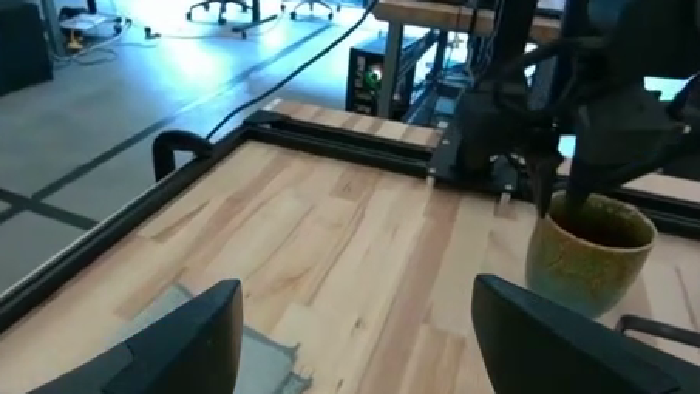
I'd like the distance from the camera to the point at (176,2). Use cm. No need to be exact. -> Maybe 542 cm.
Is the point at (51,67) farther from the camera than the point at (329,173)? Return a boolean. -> true
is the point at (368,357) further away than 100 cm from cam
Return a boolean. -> false
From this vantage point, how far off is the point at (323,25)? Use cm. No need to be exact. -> Maybe 527 cm.
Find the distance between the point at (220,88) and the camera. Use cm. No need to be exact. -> The point at (220,88) sits about 355 cm away.
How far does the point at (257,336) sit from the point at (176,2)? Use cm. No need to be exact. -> Estimated: 575 cm.
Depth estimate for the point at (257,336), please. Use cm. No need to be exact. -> About 47 cm from the camera.
